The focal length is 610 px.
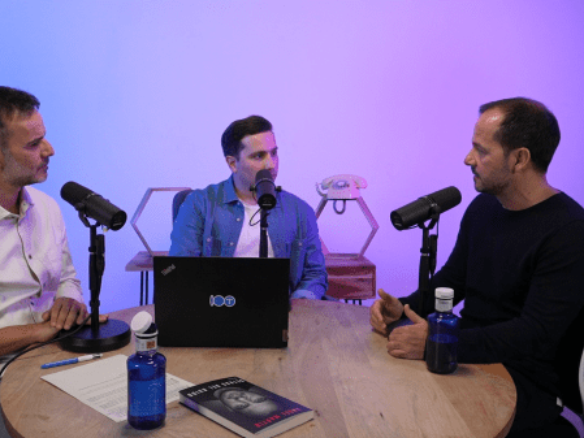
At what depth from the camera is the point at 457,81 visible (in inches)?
155

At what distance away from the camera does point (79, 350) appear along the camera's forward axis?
1.56 m

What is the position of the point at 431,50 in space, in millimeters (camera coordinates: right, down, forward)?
(888, -1081, 3911)

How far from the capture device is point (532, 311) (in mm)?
1688

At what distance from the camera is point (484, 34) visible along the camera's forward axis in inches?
154

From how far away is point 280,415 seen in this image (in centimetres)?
116

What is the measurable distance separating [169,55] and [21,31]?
91cm

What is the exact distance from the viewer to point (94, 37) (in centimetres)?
374

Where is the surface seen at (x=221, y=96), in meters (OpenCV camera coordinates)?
(-0.45, -0.78, 3.86)

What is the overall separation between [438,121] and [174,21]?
180 centimetres

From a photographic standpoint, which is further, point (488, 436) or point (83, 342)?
point (83, 342)

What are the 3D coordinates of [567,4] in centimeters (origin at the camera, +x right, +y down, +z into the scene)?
(175, -136, 392)

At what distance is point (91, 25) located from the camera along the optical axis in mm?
3723

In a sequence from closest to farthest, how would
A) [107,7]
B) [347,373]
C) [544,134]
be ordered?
[347,373]
[544,134]
[107,7]

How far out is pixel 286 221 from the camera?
265 cm

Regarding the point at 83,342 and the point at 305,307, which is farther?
the point at 305,307

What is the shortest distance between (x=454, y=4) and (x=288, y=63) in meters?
1.11

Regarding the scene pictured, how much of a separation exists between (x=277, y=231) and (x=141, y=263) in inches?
40.7

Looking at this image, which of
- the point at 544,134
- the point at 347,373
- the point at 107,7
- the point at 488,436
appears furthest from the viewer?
the point at 107,7

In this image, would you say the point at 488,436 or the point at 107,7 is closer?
the point at 488,436

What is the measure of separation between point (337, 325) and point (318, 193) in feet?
6.44

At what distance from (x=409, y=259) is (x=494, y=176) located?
7.26 ft

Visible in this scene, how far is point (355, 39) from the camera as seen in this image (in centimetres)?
387
